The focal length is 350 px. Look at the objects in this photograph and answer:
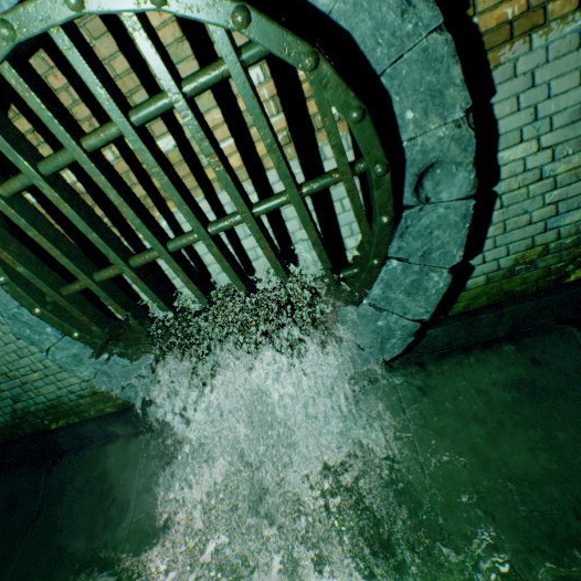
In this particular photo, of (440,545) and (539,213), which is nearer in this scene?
(440,545)

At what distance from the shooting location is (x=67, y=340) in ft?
8.94

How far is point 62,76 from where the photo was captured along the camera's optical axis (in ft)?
6.37

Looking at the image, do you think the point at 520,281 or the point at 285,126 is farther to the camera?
the point at 520,281

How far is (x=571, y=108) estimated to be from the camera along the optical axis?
6.84 feet

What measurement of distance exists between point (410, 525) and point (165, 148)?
9.30 feet

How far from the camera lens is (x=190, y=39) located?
1873 millimetres

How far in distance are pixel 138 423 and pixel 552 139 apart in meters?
4.03

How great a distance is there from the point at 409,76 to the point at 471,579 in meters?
2.64

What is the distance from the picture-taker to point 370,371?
2764 millimetres

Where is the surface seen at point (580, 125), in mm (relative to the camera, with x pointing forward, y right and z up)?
(2131, 1666, 955)

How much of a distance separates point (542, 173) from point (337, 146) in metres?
1.41

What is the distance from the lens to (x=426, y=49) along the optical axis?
1706 mm

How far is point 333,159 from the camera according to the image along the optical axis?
88.5 inches

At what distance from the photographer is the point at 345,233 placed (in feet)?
8.23

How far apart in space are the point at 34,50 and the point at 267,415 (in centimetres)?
295

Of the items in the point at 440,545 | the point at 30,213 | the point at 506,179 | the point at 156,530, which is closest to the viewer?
the point at 30,213

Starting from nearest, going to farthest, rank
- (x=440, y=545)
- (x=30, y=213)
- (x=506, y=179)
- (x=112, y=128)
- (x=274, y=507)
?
(x=112, y=128), (x=30, y=213), (x=440, y=545), (x=506, y=179), (x=274, y=507)

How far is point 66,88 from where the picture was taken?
198cm

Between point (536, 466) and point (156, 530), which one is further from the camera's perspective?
point (156, 530)

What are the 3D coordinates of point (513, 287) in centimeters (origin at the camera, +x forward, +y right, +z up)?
(270, 162, 2)

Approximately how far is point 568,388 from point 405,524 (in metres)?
1.39

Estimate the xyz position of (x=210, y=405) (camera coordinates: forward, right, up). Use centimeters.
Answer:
(303, -70, -100)
